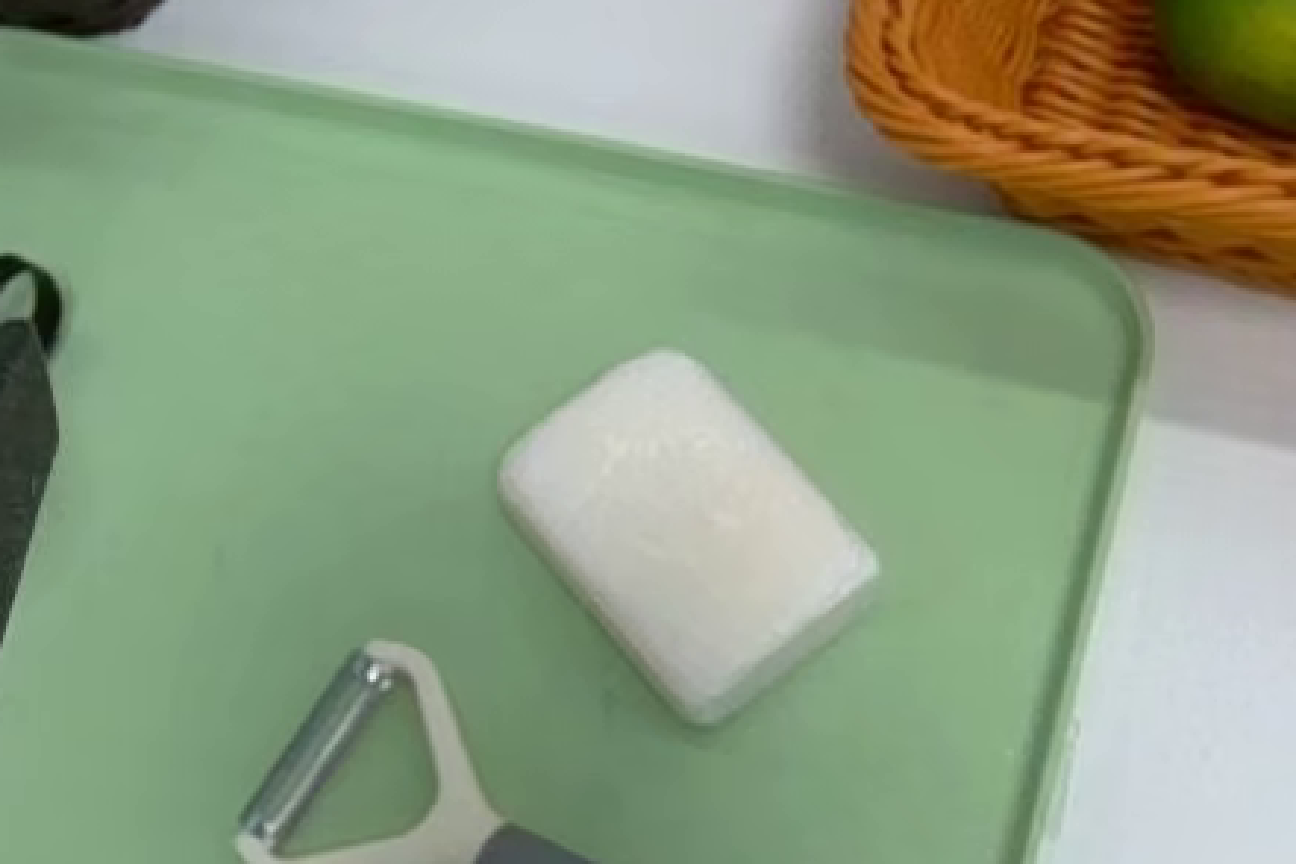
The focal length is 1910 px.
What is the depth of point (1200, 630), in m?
0.465
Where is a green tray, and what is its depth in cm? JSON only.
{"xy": [362, 271], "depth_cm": 54.1}
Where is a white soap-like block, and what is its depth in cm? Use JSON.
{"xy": [662, 501], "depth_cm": 46.8}
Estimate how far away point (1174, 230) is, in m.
0.484
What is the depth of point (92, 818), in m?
0.477
